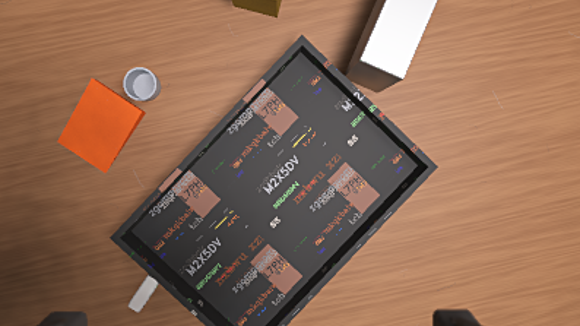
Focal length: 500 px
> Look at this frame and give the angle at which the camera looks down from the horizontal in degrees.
88
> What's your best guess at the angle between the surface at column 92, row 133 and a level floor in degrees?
12
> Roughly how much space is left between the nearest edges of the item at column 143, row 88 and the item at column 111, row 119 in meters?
0.006
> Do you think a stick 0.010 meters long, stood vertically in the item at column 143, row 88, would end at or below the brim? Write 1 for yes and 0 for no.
1
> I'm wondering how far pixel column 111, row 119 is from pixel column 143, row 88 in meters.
0.044
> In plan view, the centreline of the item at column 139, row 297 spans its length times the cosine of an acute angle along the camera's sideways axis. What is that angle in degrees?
56
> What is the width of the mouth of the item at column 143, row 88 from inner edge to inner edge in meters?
0.028
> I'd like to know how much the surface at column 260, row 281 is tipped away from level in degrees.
0
